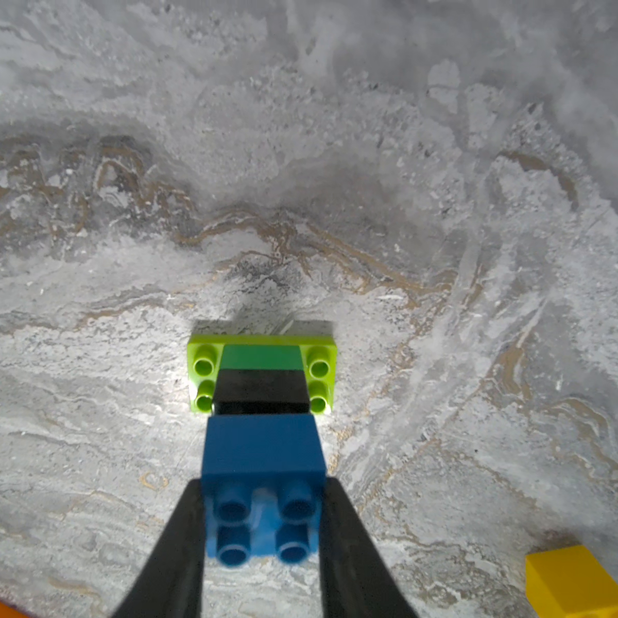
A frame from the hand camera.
**In a depth map where nearer surfaces are rendered brighter, which of the yellow brick at column 571, row 588 or the blue lego brick at column 262, row 479 would appear brighter?**
the blue lego brick

**In a camera frame with z pointing forward, is the z-offset from the yellow brick at column 571, row 588 to the blue lego brick at column 262, row 479 positive or negative?**
negative

**Which piece, left or right, would the yellow brick at column 571, row 588 land in if the picture were sliced top to bottom at a point between the blue lego brick at column 262, row 479 and the yellow brick at column 571, row 588?**
right

**To increase the gap between the blue lego brick at column 262, row 479 and the yellow brick at column 571, row 588 by moving only the blue lego brick at column 262, row 479, do I sweep it right or left in the image?**
left

